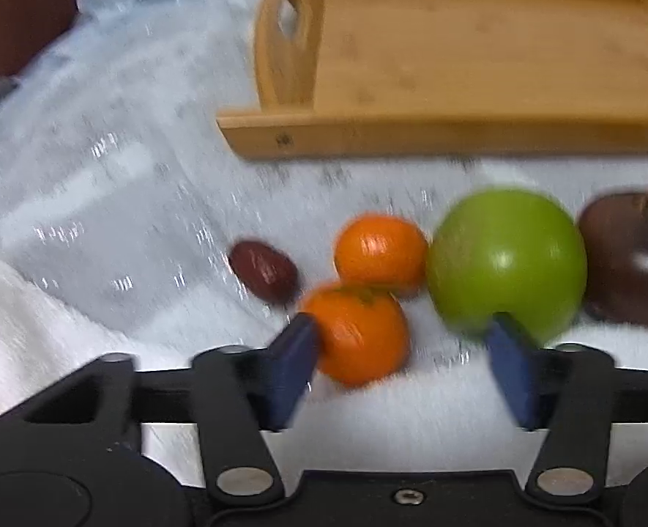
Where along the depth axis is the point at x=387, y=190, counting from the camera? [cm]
Close to 25.2 cm.
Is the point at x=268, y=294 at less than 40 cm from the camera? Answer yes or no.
yes
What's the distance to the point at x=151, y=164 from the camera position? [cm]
That's 27.8 cm.
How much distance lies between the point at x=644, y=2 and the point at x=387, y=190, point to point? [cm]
I get 37.2 cm.
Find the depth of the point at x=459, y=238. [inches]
About 6.8 in.
